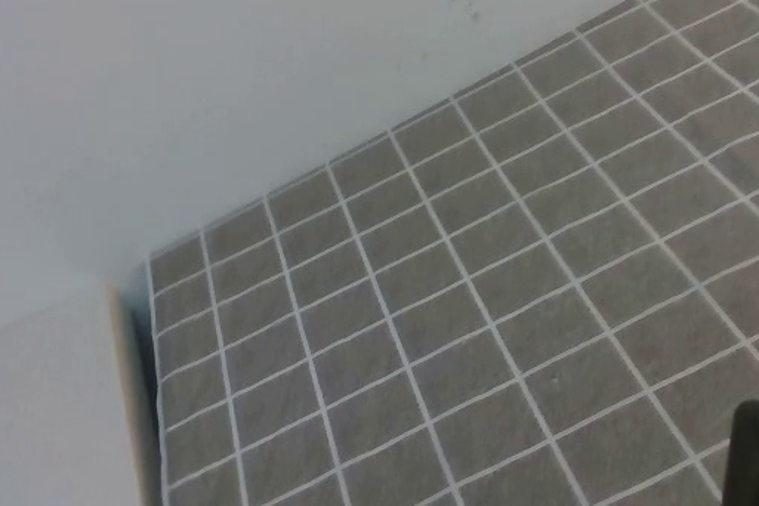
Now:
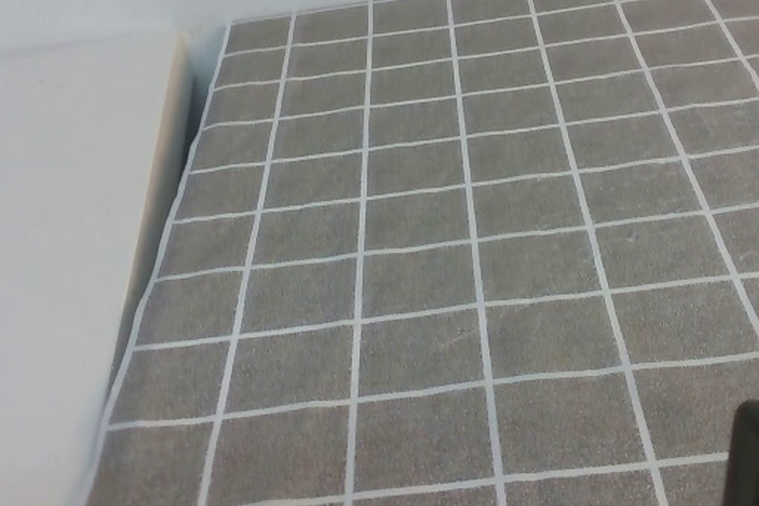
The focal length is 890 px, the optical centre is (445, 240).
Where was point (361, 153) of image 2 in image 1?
[307, 362]
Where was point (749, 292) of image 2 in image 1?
[663, 402]
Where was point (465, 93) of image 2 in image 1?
[376, 271]
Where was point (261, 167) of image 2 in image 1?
[225, 406]
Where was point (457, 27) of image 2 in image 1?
[348, 201]
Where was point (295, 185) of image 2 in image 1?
[261, 415]
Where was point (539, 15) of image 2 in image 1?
[414, 168]
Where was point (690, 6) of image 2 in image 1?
[536, 122]
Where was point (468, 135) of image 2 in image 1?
[391, 314]
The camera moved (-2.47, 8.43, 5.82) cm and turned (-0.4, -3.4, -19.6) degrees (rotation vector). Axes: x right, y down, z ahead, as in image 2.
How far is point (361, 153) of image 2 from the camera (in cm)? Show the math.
Same point in image 1: (307, 362)
Lens distortion: small
With the camera's turn undone = (307, 362) rotated by (0.4, 3.4, 19.6) degrees = (328, 311)
Parallax in y = 311 - 153 = 158 px
Pixels from centre = 311 - 240 = 71 px
Depth = (focal length * move down - pixels from centre * move ahead) / parallax = (890 * 8.43 - 71 * 5.82) / 158 = (7502.7 - 413.22) / 158 = 7089.48 / 158 = 44.9 cm
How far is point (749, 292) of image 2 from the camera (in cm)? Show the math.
Same point in image 1: (663, 402)
Lens distortion: small
With the camera's turn undone = (663, 402) rotated by (0.4, 3.4, 19.6) degrees = (651, 472)
Parallax in y = 472 - 292 = 180 px
Pixels from centre = 472 - 240 = 232 px
Depth = (focal length * move down - pixels from centre * move ahead) / parallax = (890 * 8.43 - 232 * 5.82) / 180 = (7502.7 - 1350.24) / 180 = 6152.46 / 180 = 34.2 cm
